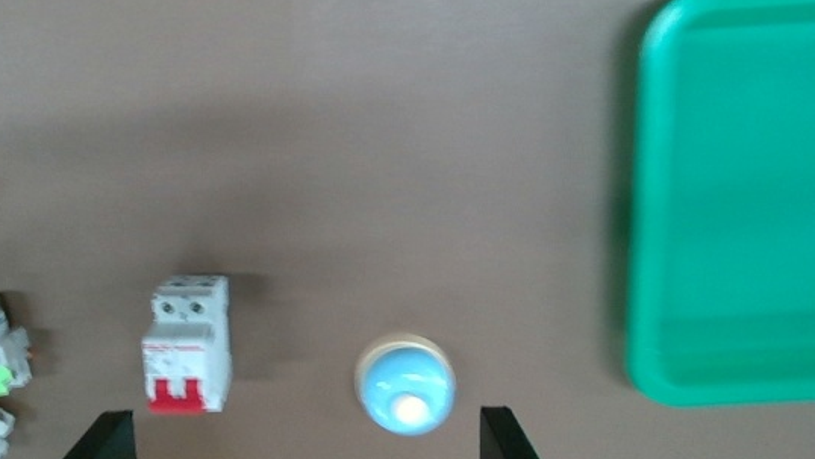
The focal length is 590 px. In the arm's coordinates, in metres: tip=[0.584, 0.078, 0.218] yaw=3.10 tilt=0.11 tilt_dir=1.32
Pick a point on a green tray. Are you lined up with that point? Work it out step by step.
Green tray: at (727, 267)
Going straight down, the gripper lands at: (333, 219)
Error right in the image ≈ 0.264 m
Error up in the image ≈ -0.035 m
Image right, in the arm's axes = (cos(yaw), sin(yaw)) = (cos(3.10), sin(3.10)) = (-0.999, 0.042)
Image up, in the arm's axes = (-sin(yaw), cos(yaw)) = (-0.042, -0.999)
Move = error right × image right + error up × image up = 0.264 × (-0.999, 0.042) + (-0.035) × (-0.042, -0.999) = (-0.262, 0.046) m
New position = tip + move = (0.584, 0.078) + (-0.262, 0.046) = (0.322, 0.124) m
Length of the move = √((-0.262)² + 0.046²) = 0.266 m
Lined up (within 0.02 m)? 0.266 ≥ 0.02, so no
